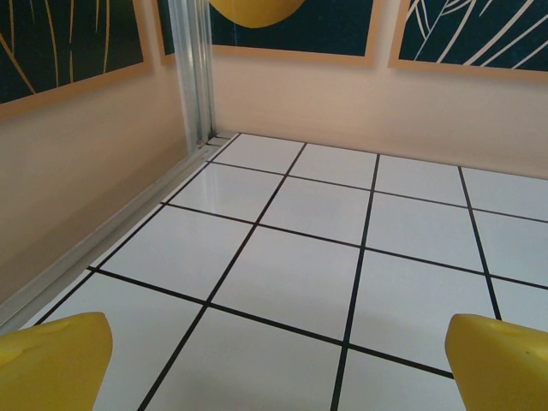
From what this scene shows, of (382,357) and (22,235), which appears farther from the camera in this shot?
(22,235)

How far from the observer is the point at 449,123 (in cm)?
43.5

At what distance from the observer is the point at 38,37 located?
0.288m

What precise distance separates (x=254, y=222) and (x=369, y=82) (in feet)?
0.845

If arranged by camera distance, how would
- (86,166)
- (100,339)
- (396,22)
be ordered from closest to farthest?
(100,339) → (86,166) → (396,22)

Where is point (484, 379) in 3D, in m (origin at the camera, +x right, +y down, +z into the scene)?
(0.050, 0.041, 0.079)

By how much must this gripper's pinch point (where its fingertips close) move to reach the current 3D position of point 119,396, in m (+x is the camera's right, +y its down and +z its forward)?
(-0.088, 0.072, 0.095)

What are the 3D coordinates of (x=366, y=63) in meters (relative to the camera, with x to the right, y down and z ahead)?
(0.122, -0.186, 0.435)

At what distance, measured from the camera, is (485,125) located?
16.63 inches

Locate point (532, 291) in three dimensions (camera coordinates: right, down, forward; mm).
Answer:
(199, 64, 257)

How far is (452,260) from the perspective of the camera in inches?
11.23

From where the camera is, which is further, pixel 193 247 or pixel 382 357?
pixel 193 247

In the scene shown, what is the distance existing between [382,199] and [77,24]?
349 millimetres

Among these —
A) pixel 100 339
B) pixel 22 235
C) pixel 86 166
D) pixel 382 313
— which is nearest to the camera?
pixel 100 339

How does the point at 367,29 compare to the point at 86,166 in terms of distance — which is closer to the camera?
the point at 86,166

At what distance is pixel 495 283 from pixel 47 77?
0.419 meters

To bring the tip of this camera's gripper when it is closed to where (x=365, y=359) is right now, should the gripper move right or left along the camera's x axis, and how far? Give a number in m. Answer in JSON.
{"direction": "right", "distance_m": 0.056}

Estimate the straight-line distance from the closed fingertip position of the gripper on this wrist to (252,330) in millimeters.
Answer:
142

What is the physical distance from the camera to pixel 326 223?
326 millimetres

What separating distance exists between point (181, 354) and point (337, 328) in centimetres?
10.4

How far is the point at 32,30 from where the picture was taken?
28.3 cm

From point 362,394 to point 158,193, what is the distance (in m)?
0.282

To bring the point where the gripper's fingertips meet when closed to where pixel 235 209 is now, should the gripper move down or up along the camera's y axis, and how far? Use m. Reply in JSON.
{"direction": "up", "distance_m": 0.032}

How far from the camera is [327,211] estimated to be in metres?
0.344

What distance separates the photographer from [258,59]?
1.568 ft

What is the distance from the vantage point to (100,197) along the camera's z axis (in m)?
0.369

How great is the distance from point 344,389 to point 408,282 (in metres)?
0.105
